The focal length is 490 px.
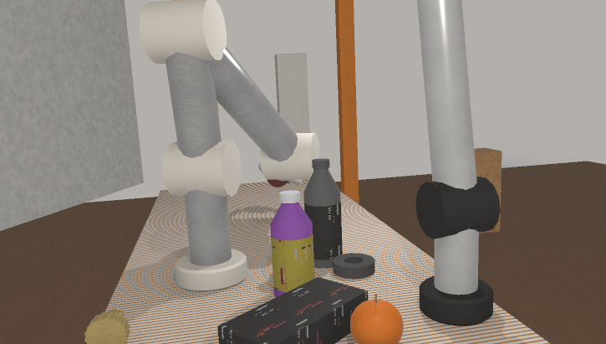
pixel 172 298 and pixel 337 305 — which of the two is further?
pixel 172 298

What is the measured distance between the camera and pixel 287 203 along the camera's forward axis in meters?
0.711

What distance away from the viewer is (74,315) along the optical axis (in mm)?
2374

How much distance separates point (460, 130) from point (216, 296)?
1.412 ft

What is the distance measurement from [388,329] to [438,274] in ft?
0.446

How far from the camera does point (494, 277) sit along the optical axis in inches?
100.71

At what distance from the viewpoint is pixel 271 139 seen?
2.841 ft

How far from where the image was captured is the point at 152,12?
70.2cm

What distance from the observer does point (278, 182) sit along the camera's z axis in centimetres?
119.9

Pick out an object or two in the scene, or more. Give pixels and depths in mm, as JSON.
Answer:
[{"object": "bottle", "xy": [323, 213], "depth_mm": 828}, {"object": "box", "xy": [289, 328], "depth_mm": 547}, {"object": "bolt", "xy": [107, 332], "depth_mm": 591}]

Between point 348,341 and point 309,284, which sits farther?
point 309,284

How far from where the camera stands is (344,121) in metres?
2.097

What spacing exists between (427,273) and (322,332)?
29.1cm

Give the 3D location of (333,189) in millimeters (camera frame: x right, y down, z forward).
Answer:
(51, 30, 832)

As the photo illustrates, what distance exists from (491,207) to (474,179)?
41 millimetres

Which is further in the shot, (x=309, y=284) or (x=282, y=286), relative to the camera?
(x=282, y=286)

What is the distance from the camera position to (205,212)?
0.770 m

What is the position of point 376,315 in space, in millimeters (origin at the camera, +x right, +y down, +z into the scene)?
(82, 160, 550)
